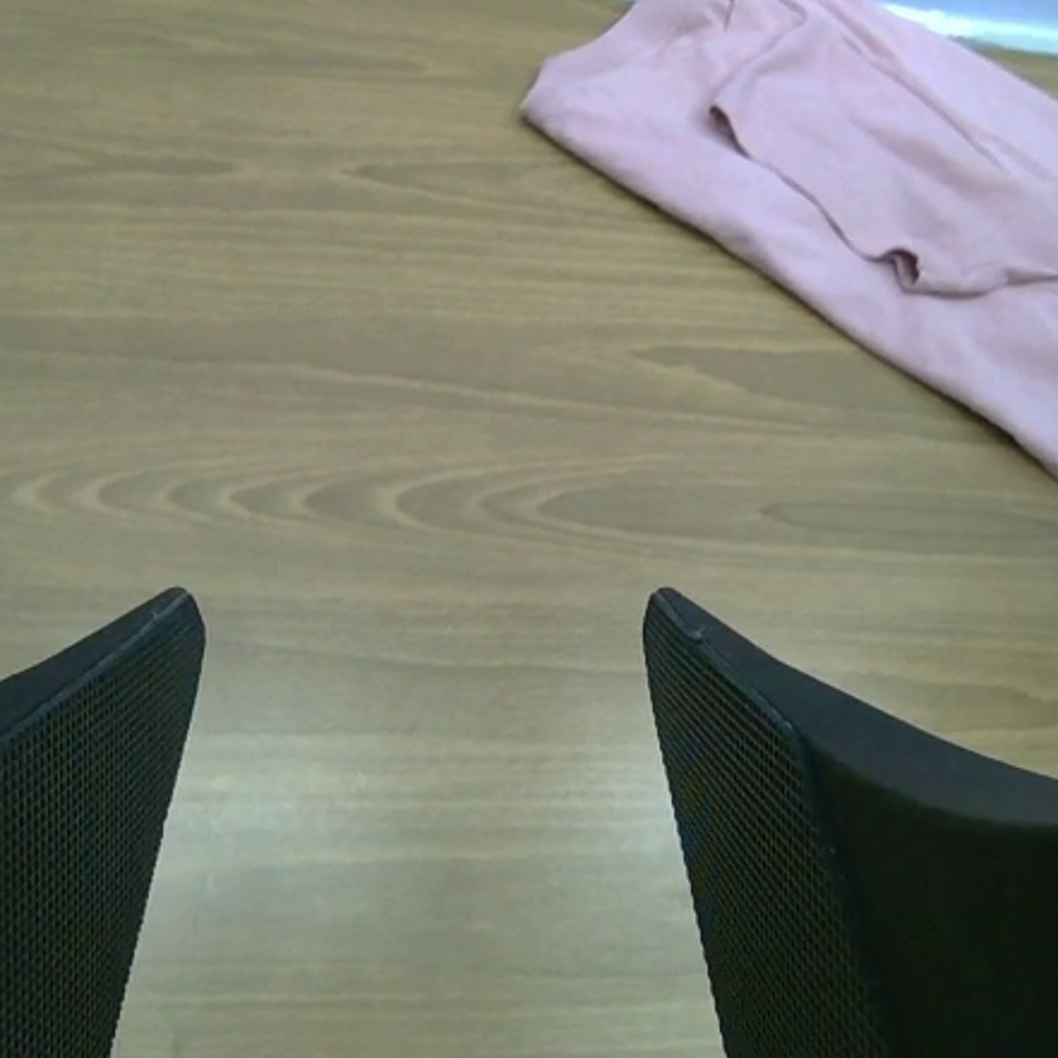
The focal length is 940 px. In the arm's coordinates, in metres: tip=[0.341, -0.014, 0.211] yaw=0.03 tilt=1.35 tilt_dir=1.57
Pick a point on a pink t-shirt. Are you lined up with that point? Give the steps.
Pink t-shirt: at (932, 221)
Spot straight below the gripper: (358, 802)
Offset right in the image ~ 0.274 m
Offset up in the image ~ 0.283 m
Image right, in the arm's axes = (cos(yaw), sin(yaw)) = (cos(0.03), sin(0.03)) = (1.000, 0.030)
Image up, in the arm's axes = (-sin(yaw), cos(yaw)) = (-0.030, 1.000)
Move = offset right * image right + offset up * image up = 0.274 * (1.000, 0.030) + 0.283 * (-0.030, 1.000) = (0.266, 0.291) m
Target = tip + move = (0.341, -0.014) + (0.266, 0.291) = (0.607, 0.277) m
Length of the move = sqrt(0.266**2 + 0.291**2) = 0.394 m
Lined up (within 0.02 m)? 0.394 >= 0.02, so no
